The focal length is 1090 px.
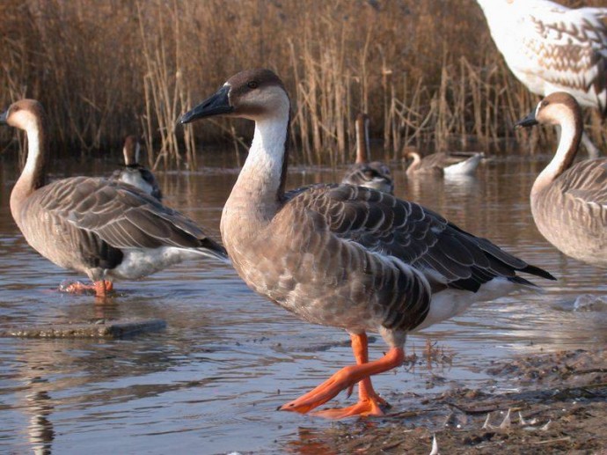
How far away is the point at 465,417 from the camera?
4926mm

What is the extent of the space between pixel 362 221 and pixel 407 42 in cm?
1843

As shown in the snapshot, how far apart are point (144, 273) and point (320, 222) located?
13.8ft

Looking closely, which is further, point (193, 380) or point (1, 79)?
point (1, 79)

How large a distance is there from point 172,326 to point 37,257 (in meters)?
3.83

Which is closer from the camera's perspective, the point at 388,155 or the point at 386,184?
the point at 386,184

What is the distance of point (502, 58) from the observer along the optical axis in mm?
22562

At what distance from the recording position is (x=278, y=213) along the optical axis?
5.38m

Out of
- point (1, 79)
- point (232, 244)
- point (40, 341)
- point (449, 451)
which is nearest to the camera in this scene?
point (449, 451)

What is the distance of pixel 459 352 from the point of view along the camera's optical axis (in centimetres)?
664

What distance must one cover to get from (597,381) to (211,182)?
41.1 ft

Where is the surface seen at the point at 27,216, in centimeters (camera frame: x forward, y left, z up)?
(947, 239, 9)

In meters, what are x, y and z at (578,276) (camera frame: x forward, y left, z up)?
(9.32, -2.34, -0.42)

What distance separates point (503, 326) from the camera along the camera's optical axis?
7.40 metres

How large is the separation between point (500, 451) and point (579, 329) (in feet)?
9.68

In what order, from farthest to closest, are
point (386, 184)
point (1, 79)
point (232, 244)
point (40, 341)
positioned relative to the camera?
point (1, 79) → point (386, 184) → point (40, 341) → point (232, 244)

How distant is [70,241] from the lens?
361 inches

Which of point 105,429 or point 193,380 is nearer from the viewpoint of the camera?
point 105,429

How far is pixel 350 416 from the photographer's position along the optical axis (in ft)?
17.4

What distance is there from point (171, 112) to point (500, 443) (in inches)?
650

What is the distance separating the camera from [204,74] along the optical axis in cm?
2109

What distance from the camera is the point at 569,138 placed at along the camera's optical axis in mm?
9211

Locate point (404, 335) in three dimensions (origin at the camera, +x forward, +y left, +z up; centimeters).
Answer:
(562, -52, -56)
